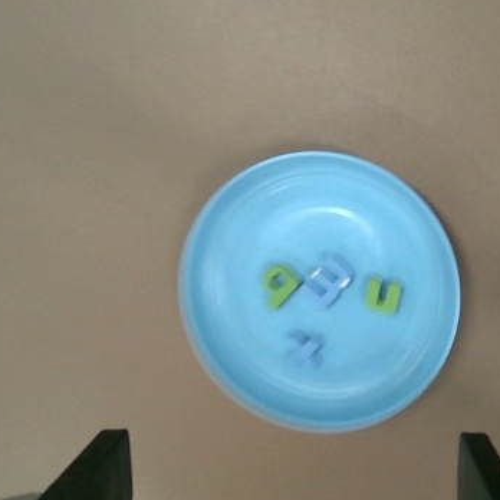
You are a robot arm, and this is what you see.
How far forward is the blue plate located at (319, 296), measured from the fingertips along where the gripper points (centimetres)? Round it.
25 centimetres
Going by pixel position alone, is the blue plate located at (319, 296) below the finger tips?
no
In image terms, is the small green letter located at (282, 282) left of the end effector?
yes
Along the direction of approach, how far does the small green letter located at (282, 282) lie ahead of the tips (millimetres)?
252 millimetres
